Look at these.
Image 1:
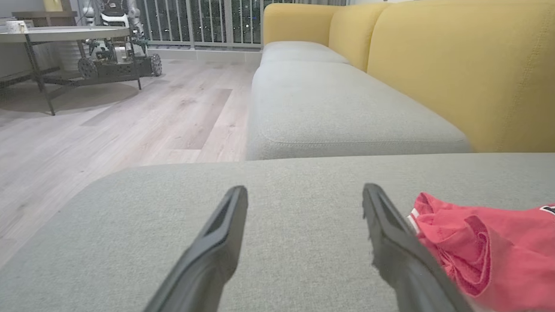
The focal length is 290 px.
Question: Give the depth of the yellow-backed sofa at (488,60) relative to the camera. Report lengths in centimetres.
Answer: approx. 69.3 centimetres

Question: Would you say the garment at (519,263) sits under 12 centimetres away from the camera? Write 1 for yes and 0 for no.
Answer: 0

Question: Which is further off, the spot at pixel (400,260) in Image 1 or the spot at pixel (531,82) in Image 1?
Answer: the spot at pixel (531,82) in Image 1

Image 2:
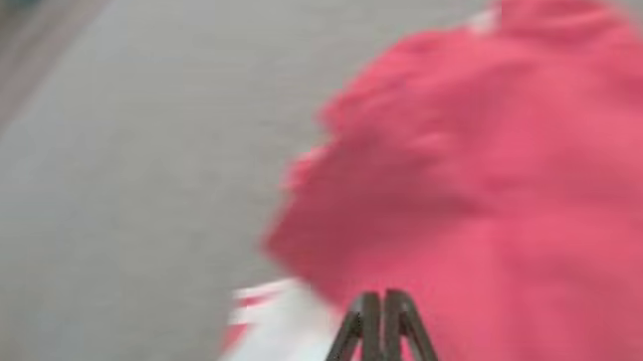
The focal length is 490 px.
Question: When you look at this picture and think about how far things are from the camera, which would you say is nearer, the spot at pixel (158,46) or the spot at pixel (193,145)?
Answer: the spot at pixel (193,145)

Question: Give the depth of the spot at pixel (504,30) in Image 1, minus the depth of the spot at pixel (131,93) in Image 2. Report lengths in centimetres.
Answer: 27.2 centimetres

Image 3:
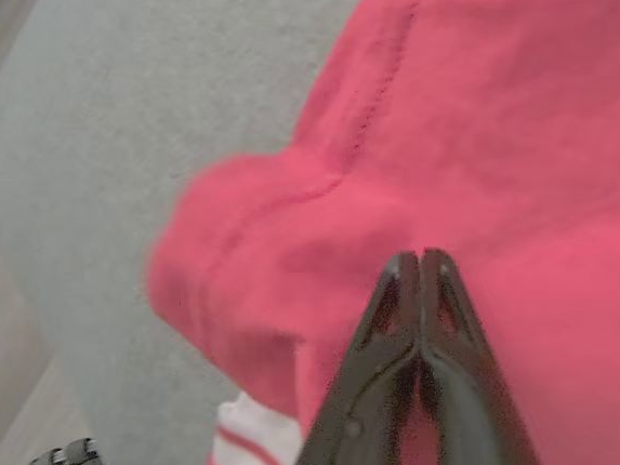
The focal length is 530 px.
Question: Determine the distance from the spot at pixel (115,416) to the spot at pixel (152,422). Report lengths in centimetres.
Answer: approx. 3.0 centimetres

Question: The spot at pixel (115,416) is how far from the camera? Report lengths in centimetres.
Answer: approx. 24.2 centimetres

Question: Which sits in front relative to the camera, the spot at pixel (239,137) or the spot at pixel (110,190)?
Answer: the spot at pixel (239,137)

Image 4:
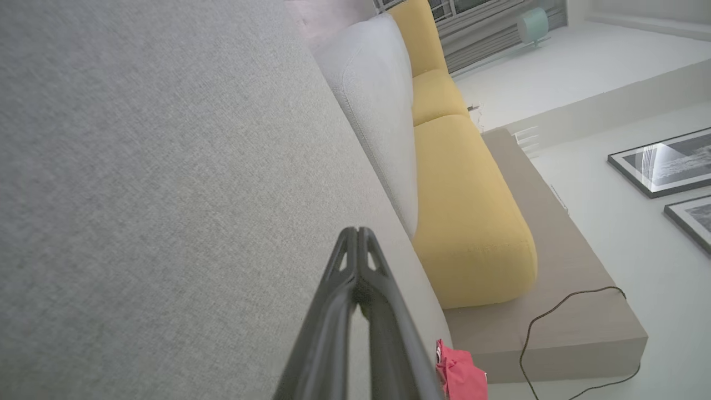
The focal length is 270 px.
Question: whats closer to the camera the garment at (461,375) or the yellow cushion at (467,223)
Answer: the garment

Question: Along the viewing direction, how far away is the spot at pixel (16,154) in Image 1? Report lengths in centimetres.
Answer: approx. 136.3 centimetres

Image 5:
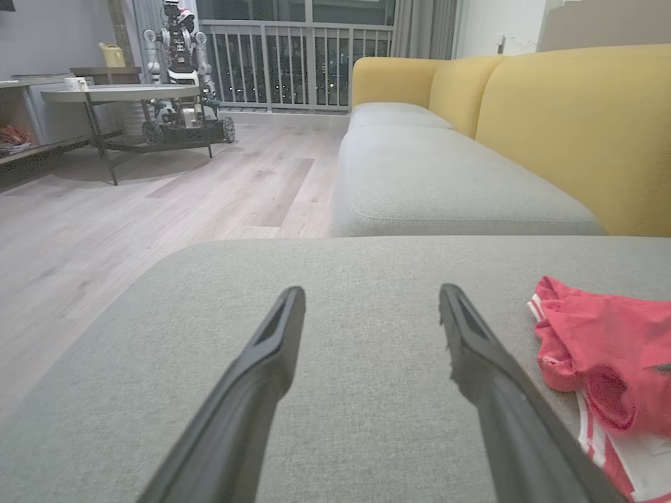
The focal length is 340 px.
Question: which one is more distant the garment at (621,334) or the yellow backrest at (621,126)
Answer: the yellow backrest

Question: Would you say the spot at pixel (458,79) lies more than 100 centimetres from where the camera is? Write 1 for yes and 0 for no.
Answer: 1

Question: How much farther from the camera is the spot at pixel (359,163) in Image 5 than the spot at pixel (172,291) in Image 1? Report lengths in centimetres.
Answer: 88.1 centimetres

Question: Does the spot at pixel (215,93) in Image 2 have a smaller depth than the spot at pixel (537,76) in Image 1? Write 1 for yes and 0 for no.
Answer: 1

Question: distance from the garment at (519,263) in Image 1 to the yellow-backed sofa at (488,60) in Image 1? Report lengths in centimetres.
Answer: approx. 66.6 centimetres

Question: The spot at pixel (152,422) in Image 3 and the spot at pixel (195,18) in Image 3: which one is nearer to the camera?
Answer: the spot at pixel (152,422) in Image 3

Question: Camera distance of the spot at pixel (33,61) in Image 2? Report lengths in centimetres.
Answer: approx. 177.4 centimetres

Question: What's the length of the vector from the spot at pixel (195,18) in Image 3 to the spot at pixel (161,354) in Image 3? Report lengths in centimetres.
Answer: approx. 15.4 centimetres

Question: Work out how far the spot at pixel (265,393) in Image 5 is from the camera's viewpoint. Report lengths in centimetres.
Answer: approx. 7.5 centimetres

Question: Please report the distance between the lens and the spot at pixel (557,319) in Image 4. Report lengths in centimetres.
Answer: approx. 82.8 centimetres

